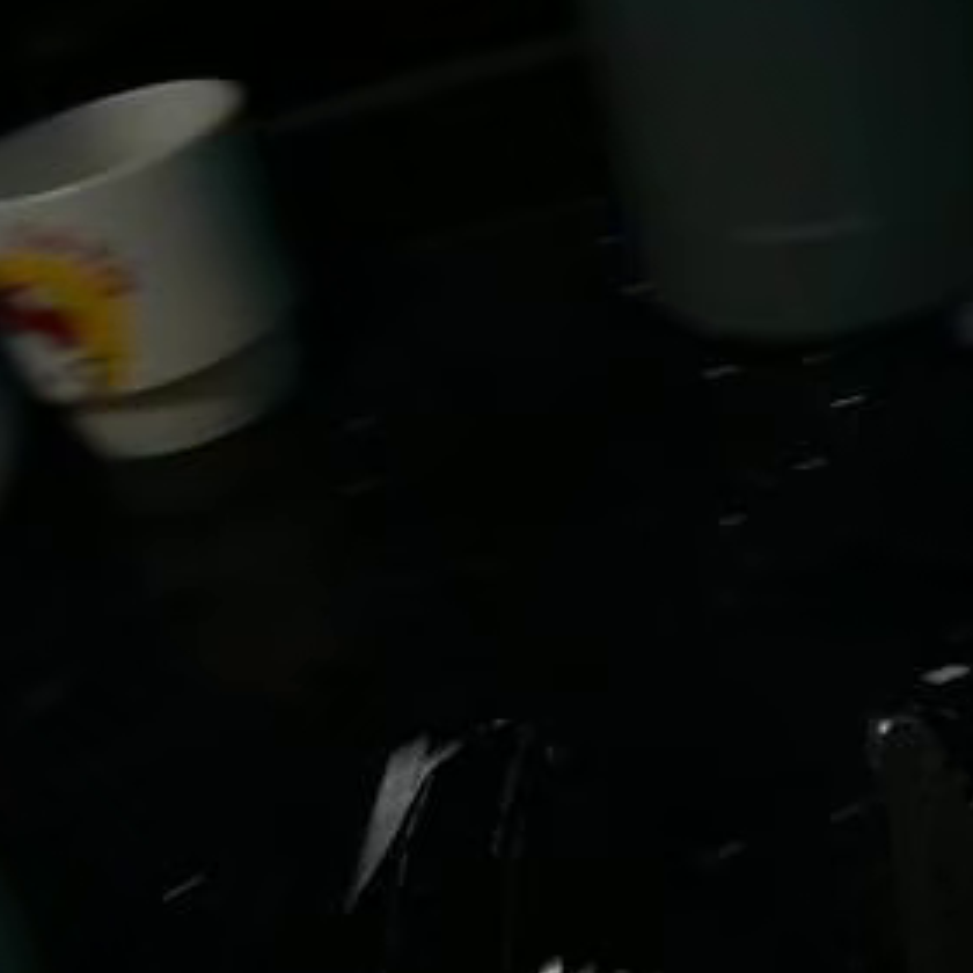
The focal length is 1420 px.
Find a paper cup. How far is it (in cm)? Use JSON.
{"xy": [123, 269], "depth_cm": 36.2}
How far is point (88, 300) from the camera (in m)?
0.369
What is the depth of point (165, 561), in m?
0.354
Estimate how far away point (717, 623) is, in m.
0.291
